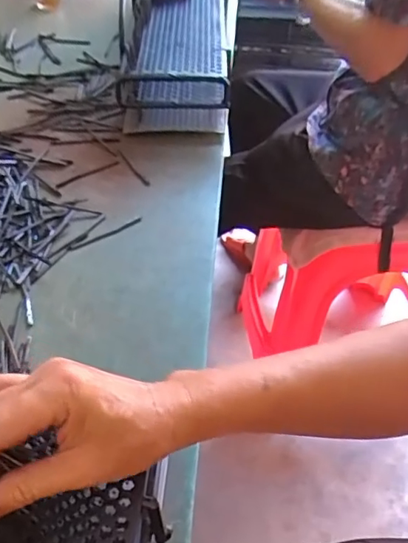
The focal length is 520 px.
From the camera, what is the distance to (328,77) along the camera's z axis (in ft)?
3.66

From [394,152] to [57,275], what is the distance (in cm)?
50.8

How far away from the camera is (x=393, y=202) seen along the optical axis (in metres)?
0.81

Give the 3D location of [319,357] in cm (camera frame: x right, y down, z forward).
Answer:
(7.4, 5.7, 32.7)

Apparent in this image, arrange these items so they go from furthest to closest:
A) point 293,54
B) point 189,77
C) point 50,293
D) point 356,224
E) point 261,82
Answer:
point 293,54, point 261,82, point 356,224, point 189,77, point 50,293

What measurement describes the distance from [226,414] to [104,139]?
58.1 centimetres

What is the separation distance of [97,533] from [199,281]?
1.090ft

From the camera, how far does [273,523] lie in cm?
92.5

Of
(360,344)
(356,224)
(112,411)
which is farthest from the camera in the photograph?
(356,224)

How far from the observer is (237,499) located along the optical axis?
938 mm

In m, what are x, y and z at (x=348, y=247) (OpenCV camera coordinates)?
(0.239, -0.034, 0.881)

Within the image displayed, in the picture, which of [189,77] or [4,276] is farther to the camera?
[189,77]

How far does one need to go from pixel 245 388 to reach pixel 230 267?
3.946 ft

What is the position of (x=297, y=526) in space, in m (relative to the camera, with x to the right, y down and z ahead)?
(0.181, 0.492, 0.929)

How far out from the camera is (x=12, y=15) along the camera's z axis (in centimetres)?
113.9

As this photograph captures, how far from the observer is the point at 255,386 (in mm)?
299

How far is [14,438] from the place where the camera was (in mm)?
233

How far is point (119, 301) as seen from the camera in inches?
21.41

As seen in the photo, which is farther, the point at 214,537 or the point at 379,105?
the point at 214,537

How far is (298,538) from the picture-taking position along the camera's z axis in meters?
0.91

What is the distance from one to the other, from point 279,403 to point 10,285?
36.5cm

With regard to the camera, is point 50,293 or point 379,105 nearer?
point 50,293

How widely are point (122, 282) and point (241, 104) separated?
824 mm
